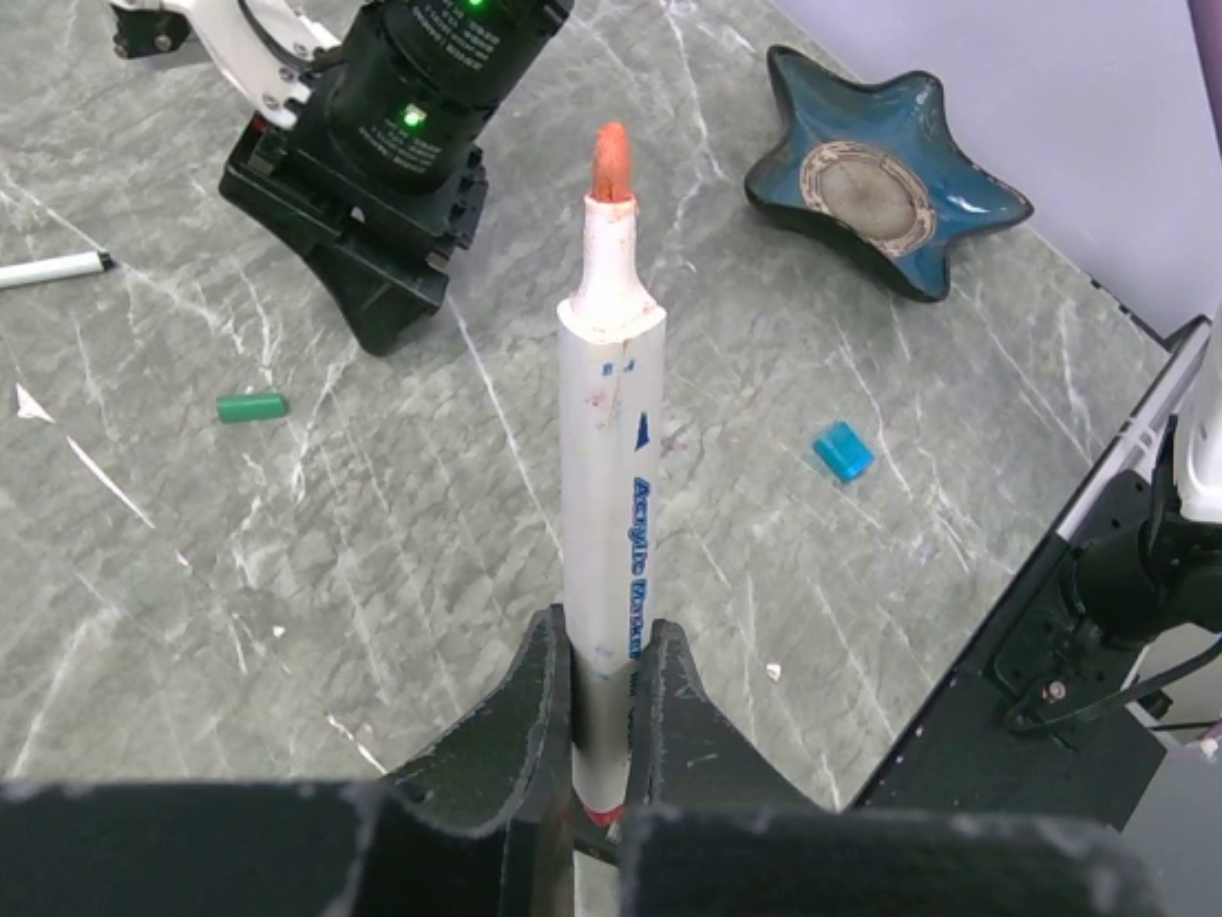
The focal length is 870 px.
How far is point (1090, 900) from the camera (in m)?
0.03
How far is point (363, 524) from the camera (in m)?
0.43
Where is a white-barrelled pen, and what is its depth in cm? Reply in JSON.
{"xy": [608, 321], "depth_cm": 9.6}
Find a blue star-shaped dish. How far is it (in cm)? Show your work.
Position in the image: (869, 175)
Edges: (778, 105), (995, 229)
Apparent size = √((995 - 778)² + (229 - 105)²) = 250 px
Real size ≈ 17.3 cm
Depth = focal length × real size / apparent size = 870 × 17.3 / 250 = 60.2 cm
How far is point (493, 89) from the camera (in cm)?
33.4
